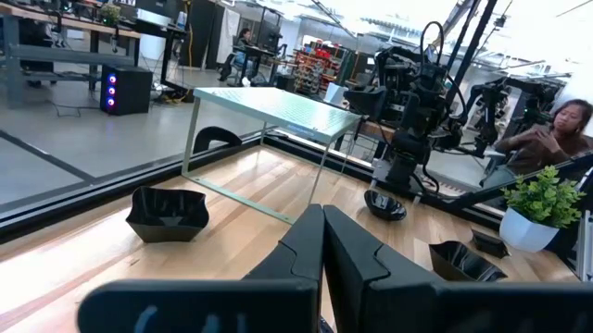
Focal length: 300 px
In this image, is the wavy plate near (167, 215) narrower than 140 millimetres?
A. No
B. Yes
B.
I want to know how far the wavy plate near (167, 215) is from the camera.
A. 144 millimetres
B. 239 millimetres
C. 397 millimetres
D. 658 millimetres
C.
